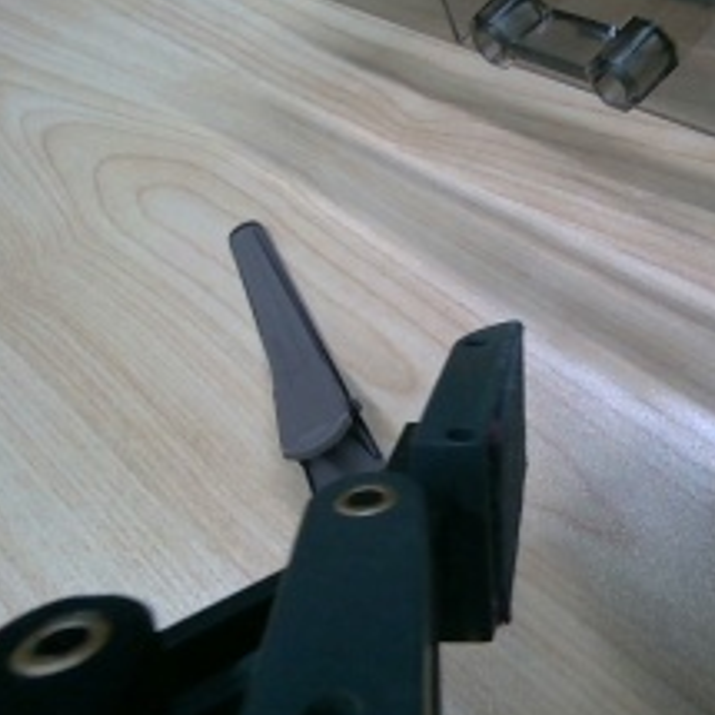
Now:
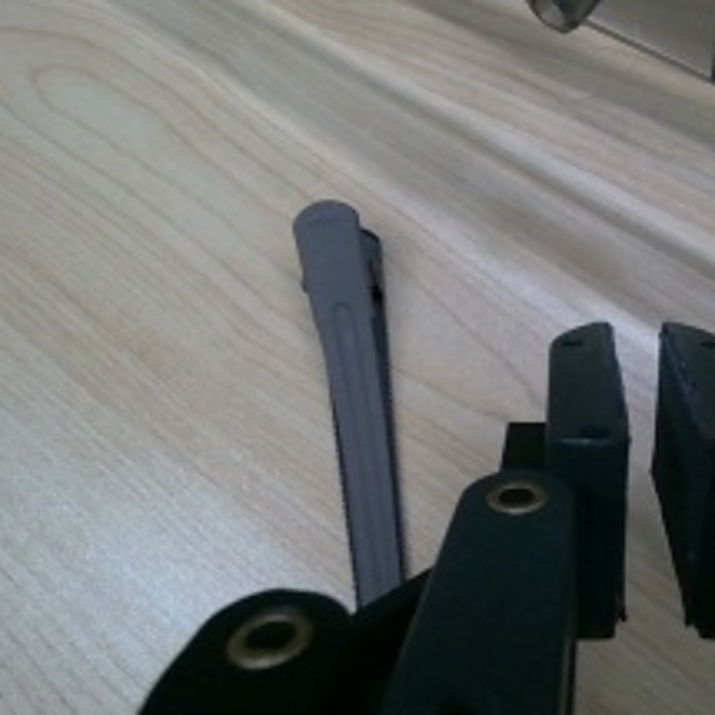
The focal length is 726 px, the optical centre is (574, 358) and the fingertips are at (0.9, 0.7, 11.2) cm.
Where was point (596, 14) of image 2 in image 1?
[659, 97]
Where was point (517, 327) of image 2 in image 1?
[575, 418]
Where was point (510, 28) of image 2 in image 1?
[579, 138]
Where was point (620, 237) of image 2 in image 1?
[687, 327]
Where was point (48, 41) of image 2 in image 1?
[156, 164]
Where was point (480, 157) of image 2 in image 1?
[545, 254]
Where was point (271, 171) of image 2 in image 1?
[340, 269]
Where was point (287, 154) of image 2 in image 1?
[357, 254]
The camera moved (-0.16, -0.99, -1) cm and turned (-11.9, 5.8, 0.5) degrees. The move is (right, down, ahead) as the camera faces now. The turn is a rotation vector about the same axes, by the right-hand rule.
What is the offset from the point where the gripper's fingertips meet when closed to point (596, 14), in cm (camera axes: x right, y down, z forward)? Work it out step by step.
Same point in image 1: (659, 97)
Lens distortion: small
With the camera's turn undone = (659, 97) rotated by (11.9, -5.8, -0.5) degrees = (587, -88)
Shift in y = -88 - 14 = -102 px
Pixels from centre = -88 - 358 = -446 px
Depth = (focal length * move down - pixels from centre * move ahead) / shift = (726 * (-0.99) - (-446) * (-1)) / (-102) = (-718.74 - 446) / (-102) = -1164.74 / (-102) = 11.4 cm
Right of the camera = (x - centre x) * depth / focal length = (596 - 574) * 11.4 / 726 = 0.3 cm
Down from the camera = (y - centre y) * depth / focal length = (14 - 358) * 11.4 / 726 = -5.4 cm
Offset = (right, down, depth) - fingertips = (0.3, -5.4, 11.4) - (0.9, 0.7, 11.2) = (-0.6, -6.1, 0.2) cm
If I closed now, would that point be between the fingertips? no
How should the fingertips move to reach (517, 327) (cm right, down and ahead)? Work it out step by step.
Same point in image 1: (575, 418)
Lens distortion: small
With the camera's turn undone = (575, 418) rotated by (11.9, -5.8, -0.5) degrees = (501, 267)
Shift in y = 267 - 327 = -60 px
Pixels from centre = 267 - 358 = -91 px
Depth = (focal length * move down - pixels from centre * move ahead) / shift = (726 * (-0.99) - (-91) * (-1)) / (-60) = (-718.74 - 91) / (-60) = -809.74 / (-60) = 13.5 cm
Right of the camera = (x - centre x) * depth / focal length = (517 - 574) * 13.5 / 726 = -1.1 cm
Down from the camera = (y - centre y) * depth / focal length = (327 - 358) * 13.5 / 726 = -0.6 cm
Offset = (right, down, depth) - fingertips = (-1.1, -0.6, 13.5) - (0.9, 0.7, 11.2) = (-2.0, -1.3, 2.3) cm
If I closed now, would that point be between the fingertips? no
